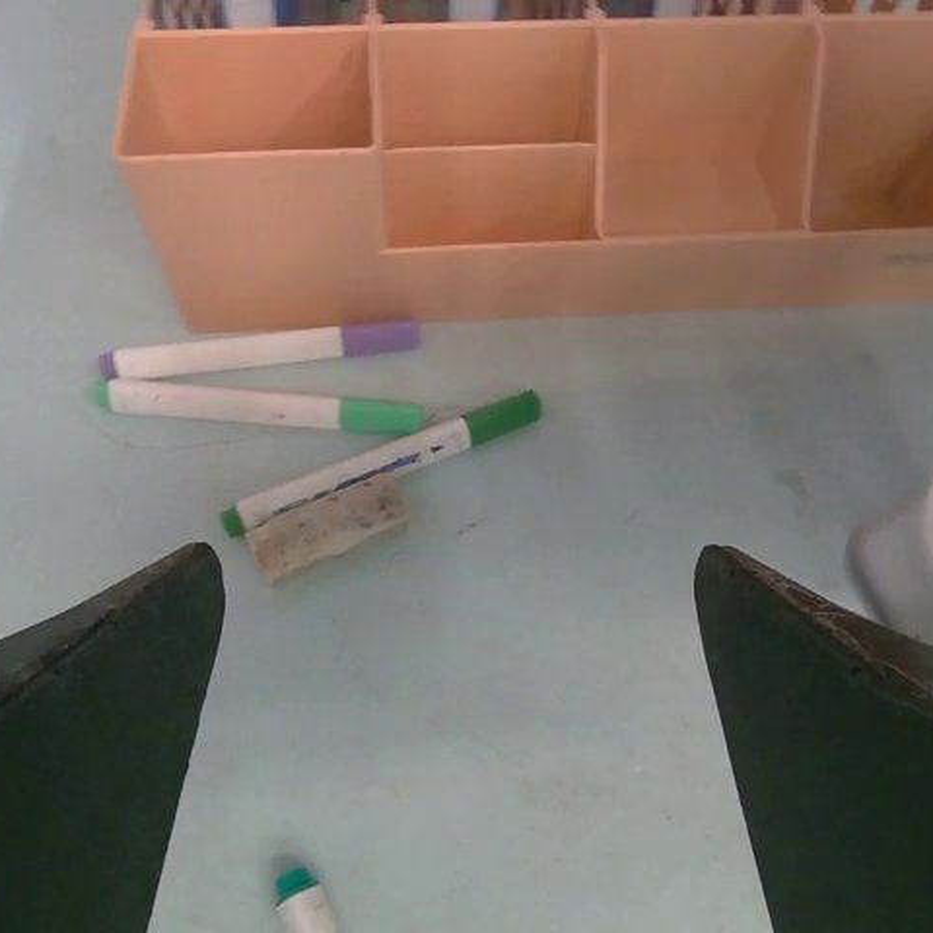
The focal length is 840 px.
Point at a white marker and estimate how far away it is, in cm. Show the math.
Pixel: (133, 397)
Edge pixels: (98, 394), (425, 421)
Apparent span = √((425 − 98)² + (421 − 394)²) = 328 px
True span ≈ 12.2 cm
Depth = focal length × true span ÷ apparent span = 840 × 12.2 ÷ 328 = 31.2 cm
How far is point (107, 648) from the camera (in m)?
0.104
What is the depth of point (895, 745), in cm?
8.2
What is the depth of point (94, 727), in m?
0.101
